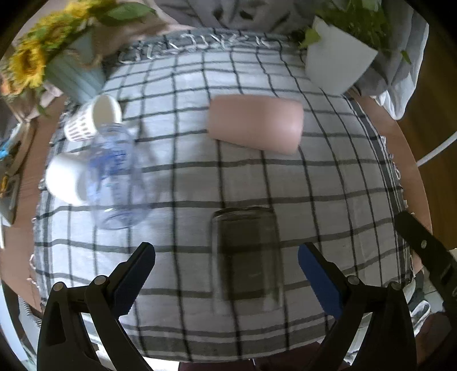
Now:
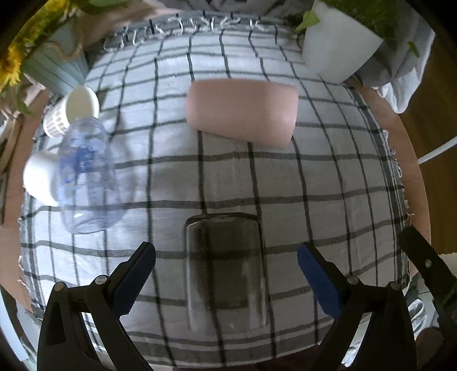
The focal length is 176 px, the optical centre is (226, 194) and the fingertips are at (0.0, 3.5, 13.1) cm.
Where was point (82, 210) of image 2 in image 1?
[107, 209]
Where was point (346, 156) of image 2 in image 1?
[347, 161]
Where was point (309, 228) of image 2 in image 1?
[316, 225]
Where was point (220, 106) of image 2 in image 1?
[238, 119]
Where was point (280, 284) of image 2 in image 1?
[293, 275]
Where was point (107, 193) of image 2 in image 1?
[133, 194]
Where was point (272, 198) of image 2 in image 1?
[283, 198]
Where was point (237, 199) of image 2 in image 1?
[252, 200]
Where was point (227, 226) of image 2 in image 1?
[245, 223]
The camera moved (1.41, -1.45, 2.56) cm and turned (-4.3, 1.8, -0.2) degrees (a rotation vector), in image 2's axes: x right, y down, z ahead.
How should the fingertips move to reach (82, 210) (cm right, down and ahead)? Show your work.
Match in image 1: (107, 209)
Lens distortion: too large to triangulate
Estimated depth ≈ 13.7 cm
Right of the camera ≈ -15.0 cm
Down from the camera ≈ 1.7 cm
From the fingertips = (right, down, depth) - fingertips = (-15.0, 1.7, 13.7) - (0.0, 3.5, 13.1) = (-15.0, -1.8, 0.6) cm
Is that point where the fingertips would close? no
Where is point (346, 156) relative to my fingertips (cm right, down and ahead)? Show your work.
Match in image 1: (347, 161)
Lens distortion: too large to triangulate
Estimated depth ≈ 20.8 cm
Right of the camera ≈ 17.5 cm
Down from the camera ≈ -5.5 cm
From the fingertips = (right, down, depth) - fingertips = (17.5, -5.5, 20.8) - (0.0, 3.5, 13.1) = (17.5, -9.0, 7.7) cm
Is that point where the fingertips would close? no
